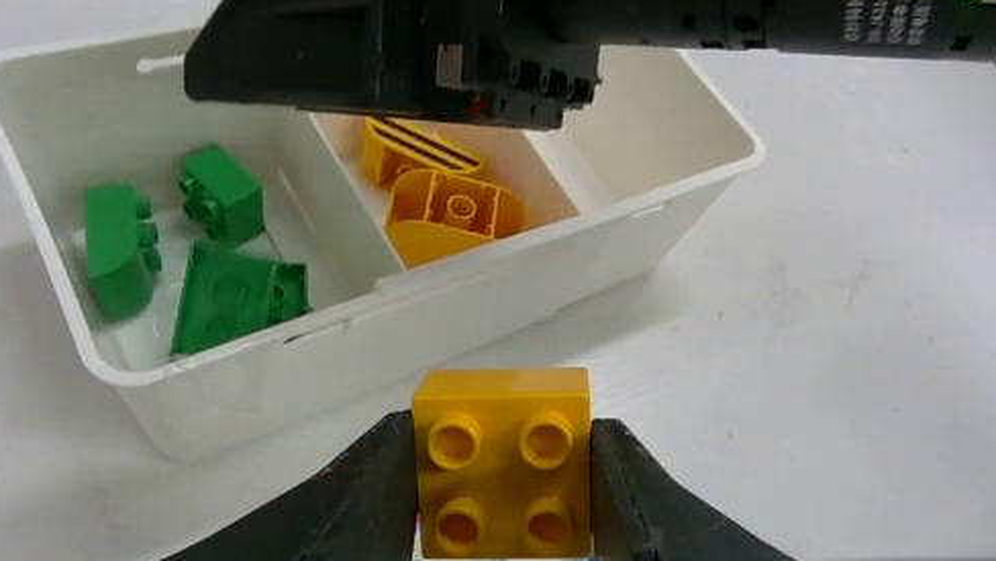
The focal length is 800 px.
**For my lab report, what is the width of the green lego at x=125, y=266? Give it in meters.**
0.028 m

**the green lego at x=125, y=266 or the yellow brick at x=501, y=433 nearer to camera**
the yellow brick

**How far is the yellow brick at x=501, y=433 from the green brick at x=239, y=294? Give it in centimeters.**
23.0 cm

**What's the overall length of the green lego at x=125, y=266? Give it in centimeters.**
5.4 cm

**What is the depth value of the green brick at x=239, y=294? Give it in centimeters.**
32.9 cm

